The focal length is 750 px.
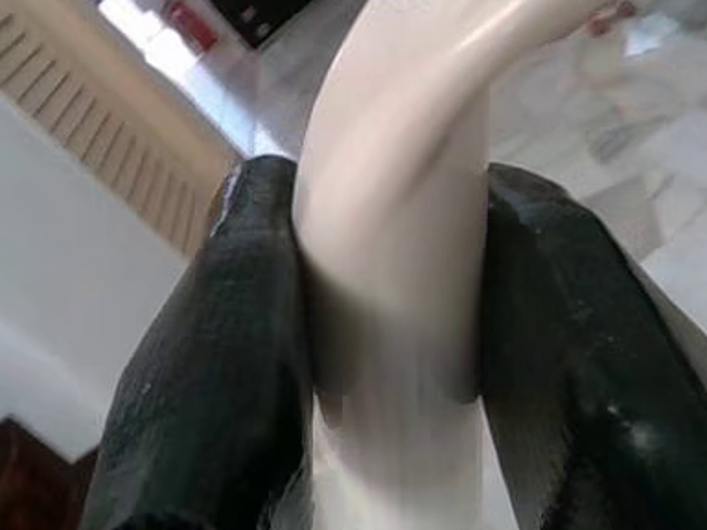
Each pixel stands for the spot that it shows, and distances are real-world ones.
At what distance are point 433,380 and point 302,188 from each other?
26mm

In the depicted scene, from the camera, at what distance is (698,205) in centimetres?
118.5

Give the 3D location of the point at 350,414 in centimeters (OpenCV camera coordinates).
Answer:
(0.0, 1.7, 8.7)

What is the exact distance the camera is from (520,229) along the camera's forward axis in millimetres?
76

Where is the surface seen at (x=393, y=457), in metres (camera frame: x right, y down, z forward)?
(0.005, 0.023, 0.091)

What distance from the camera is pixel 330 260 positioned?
72mm

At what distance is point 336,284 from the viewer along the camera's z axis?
0.241 ft

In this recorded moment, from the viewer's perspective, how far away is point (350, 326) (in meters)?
0.077

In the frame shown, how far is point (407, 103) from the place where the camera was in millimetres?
62

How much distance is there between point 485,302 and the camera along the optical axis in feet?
0.266

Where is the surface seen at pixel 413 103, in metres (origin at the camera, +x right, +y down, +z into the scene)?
(0.005, -0.014, 0.062)

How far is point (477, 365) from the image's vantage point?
8.6cm

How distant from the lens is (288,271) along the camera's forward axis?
2.74 inches
